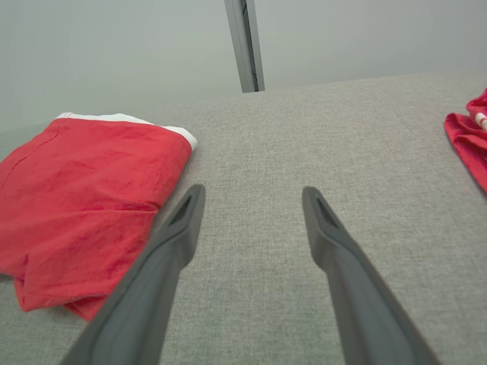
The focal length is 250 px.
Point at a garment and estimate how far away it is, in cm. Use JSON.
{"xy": [48, 227], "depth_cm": 15.2}
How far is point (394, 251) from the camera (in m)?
0.144
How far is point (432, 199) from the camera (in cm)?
16.8
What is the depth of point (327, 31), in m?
0.572
